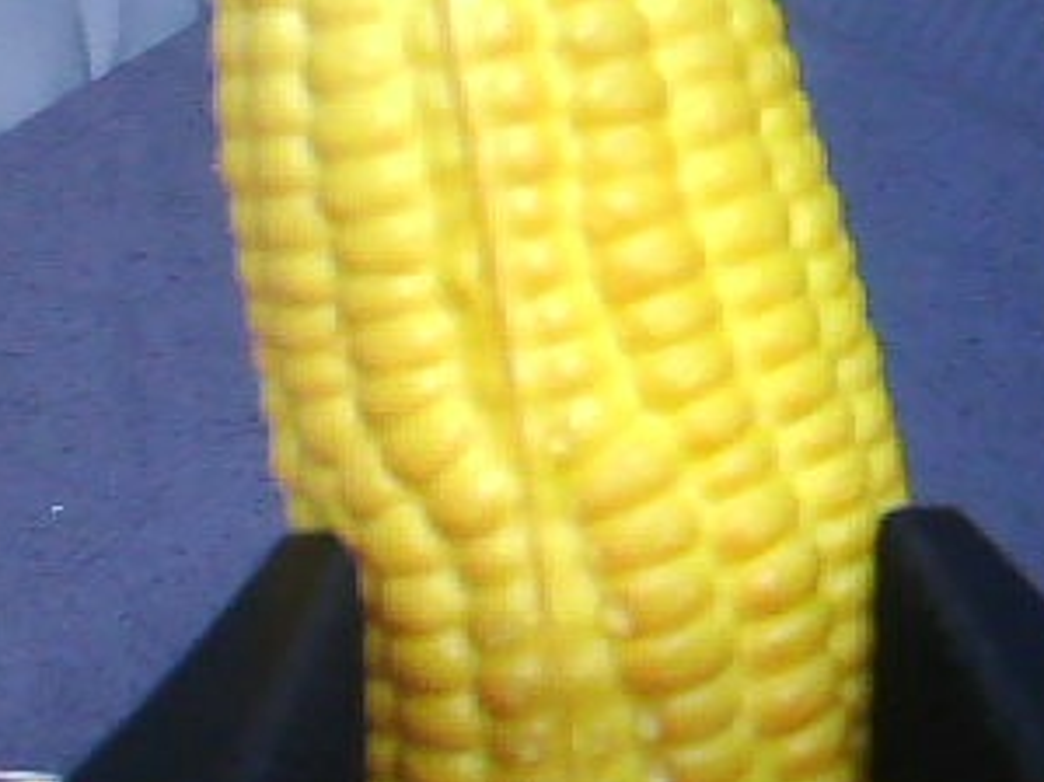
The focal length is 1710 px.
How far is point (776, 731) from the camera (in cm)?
11.0
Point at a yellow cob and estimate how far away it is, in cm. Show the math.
Pixel: (567, 347)
Endpoints: (257, 330), (847, 236)
Apparent size = √((847 − 257)² + (330 − 236)²) = 597 px
Actual size ≈ 4.1 cm
Distance from the camera = focal length × actual size ÷ apparent size = 1710 × 4.1 ÷ 597 = 11.7 cm
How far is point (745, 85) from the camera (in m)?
0.12
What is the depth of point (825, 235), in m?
0.12
